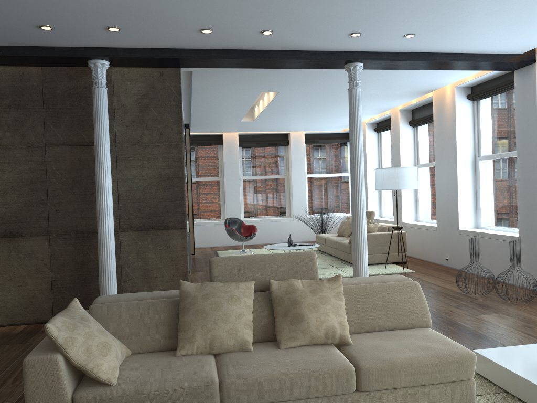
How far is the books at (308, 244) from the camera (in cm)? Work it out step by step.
Opposite edges: (297, 244), (316, 244)
True span ≈ 33.5 cm
Apparent span = 316 − 297 = 19 px
Focal length ≈ 470 px
Depth = focal length × true span / apparent span = 470 × 33.5 / 19 = 828.7 cm
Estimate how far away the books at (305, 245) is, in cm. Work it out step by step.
Opposite edges: (296, 244), (317, 244)
True span ≈ 37.3 cm
Apparent span = 317 − 296 = 21 px
Depth = focal length × true span / apparent span = 470 × 37.3 / 21 = 834.8 cm
